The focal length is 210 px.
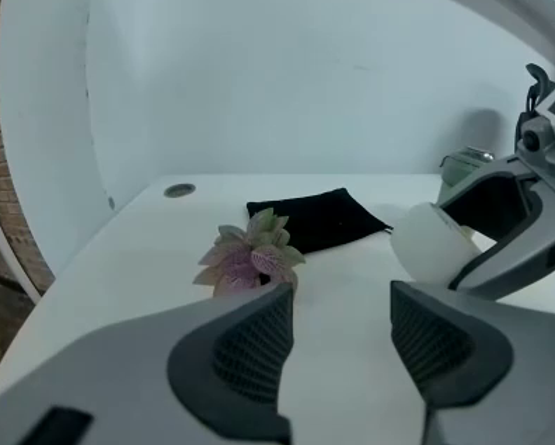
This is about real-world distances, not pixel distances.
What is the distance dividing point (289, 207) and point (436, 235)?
0.937 ft

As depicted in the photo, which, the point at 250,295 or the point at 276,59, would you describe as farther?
the point at 276,59

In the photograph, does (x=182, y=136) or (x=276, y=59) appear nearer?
(x=276, y=59)

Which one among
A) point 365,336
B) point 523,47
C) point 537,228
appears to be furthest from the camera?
point 523,47

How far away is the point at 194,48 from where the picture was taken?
418 mm

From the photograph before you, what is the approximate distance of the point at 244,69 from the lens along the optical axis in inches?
17.49

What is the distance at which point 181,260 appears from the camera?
0.950 feet

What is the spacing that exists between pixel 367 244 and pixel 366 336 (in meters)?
0.143

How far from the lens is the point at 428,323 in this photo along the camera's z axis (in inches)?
2.42

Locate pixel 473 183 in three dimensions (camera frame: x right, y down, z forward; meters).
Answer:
(0.171, -0.029, 0.133)

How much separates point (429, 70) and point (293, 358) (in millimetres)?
728

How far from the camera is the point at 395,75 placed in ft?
1.388

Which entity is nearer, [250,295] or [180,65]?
[250,295]

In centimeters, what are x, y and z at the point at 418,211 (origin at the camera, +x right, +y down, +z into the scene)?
(9.8, -0.5, 12.7)

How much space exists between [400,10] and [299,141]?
1.551ft

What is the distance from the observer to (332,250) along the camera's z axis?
28.8cm

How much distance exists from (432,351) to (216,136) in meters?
0.587

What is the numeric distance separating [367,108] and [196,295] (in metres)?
0.561

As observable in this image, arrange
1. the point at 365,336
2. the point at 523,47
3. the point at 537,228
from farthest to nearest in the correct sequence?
the point at 523,47 → the point at 365,336 → the point at 537,228

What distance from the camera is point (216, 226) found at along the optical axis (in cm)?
35.2

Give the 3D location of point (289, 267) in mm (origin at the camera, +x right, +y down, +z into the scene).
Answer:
(9, 38, 182)

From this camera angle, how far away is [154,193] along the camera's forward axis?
466 mm

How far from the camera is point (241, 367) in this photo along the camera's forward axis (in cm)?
7.2
